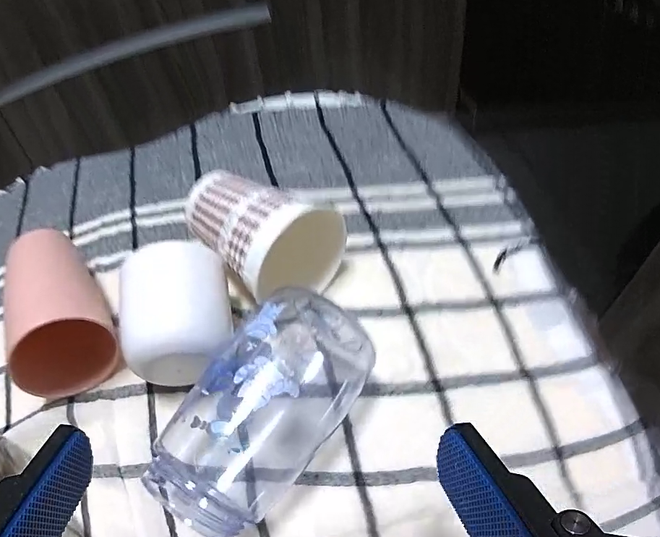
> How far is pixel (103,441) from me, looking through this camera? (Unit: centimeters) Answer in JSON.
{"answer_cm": 23.3}
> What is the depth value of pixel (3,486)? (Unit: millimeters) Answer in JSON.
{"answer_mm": 65}
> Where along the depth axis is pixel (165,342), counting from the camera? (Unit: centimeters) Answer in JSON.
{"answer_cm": 21.7}
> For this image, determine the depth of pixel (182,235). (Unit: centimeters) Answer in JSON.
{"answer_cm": 32.8}
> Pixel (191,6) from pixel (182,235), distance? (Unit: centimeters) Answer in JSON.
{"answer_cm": 61.2}
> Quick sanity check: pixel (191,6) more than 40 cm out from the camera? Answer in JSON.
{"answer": true}
